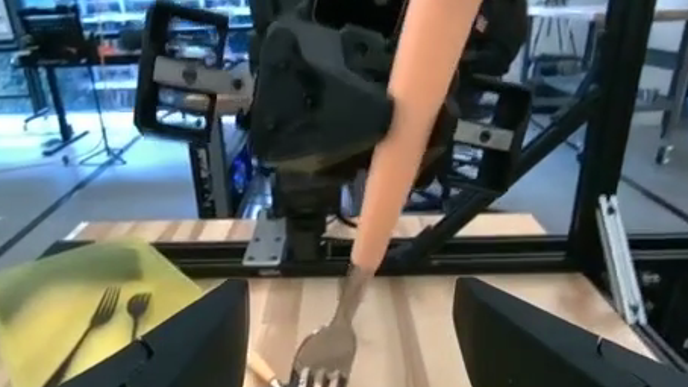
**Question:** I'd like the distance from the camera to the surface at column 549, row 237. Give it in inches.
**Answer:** 27.6in

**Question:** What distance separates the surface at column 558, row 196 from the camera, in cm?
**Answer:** 303.2cm

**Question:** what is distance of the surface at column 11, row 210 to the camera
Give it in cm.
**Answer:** 286.8cm

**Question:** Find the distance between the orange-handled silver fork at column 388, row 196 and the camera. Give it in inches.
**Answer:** 6.3in

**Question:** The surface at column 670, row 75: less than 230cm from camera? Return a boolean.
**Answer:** False

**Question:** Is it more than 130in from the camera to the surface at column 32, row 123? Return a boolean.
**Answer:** True

